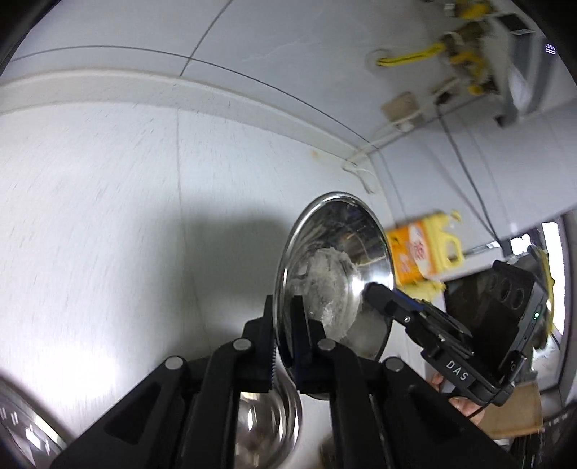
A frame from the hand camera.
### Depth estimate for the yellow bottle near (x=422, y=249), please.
Somewhere near 471 millimeters.

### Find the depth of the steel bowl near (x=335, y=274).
I'd say 170 millimeters.

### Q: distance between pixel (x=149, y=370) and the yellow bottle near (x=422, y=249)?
~574 millimeters

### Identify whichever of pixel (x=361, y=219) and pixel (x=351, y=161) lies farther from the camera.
Pixel (x=351, y=161) is the more distant one.

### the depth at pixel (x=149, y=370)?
Looks like 167 millimeters.

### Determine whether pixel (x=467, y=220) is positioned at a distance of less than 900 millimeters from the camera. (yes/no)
yes

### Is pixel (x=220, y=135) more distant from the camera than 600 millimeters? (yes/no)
no

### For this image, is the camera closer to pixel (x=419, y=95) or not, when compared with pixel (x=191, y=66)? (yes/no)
no

